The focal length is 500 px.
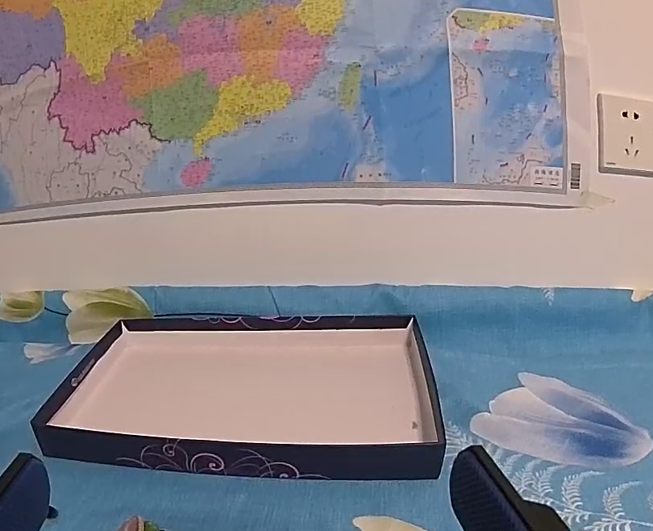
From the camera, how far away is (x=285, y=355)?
468mm

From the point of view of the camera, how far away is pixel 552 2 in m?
0.458

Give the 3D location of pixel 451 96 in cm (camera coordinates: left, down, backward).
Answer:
(-13.6, -18.0, -49.6)

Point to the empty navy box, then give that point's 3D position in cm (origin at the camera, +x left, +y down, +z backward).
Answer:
(245, 390), at (6.9, 10.7, -41.1)

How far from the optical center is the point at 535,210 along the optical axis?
52.1cm

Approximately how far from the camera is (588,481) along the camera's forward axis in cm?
28.5

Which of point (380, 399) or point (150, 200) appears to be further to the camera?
point (150, 200)

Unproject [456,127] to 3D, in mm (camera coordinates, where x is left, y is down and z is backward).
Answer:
(-141, -148, -504)

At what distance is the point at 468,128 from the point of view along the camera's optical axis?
503 mm

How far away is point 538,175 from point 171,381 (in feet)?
1.444

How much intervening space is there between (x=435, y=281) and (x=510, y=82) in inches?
9.35

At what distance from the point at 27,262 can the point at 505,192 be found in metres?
0.595

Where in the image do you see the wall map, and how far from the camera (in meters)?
[229, 3], 0.473 meters

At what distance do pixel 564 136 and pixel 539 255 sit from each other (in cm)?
13.8

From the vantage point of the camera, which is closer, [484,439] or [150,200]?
[484,439]

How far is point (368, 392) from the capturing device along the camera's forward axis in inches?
16.23

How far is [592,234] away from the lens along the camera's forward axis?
52.3 cm

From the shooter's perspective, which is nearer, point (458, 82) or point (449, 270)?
point (458, 82)

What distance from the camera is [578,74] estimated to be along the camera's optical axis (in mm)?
478
